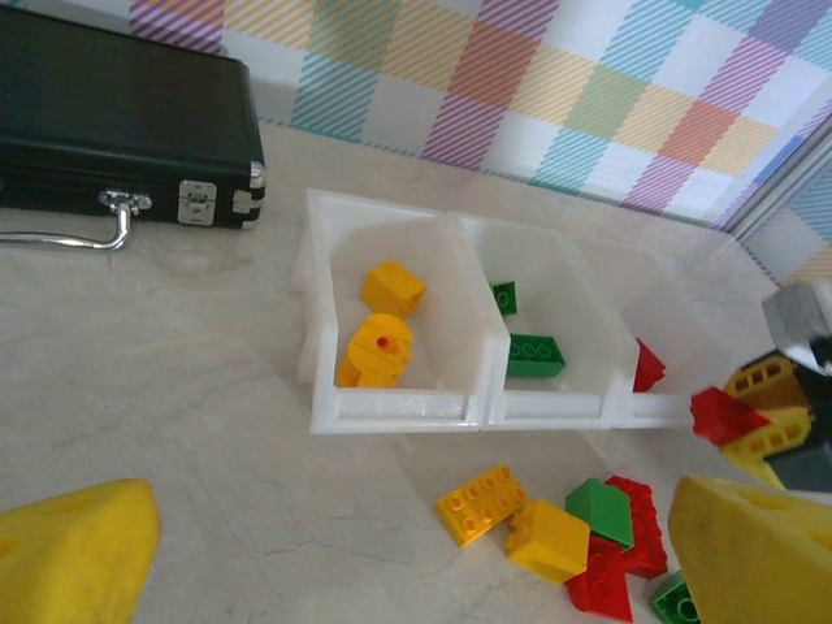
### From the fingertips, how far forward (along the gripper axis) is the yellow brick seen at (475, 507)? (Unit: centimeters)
~17.7 cm.

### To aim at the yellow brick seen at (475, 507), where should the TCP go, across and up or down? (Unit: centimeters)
4.3 cm right, 18.9 cm down.

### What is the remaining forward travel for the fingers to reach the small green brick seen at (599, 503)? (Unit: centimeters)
~18.6 cm.

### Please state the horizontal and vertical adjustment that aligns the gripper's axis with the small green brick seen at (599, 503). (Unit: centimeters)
13.0 cm right, 19.6 cm down.

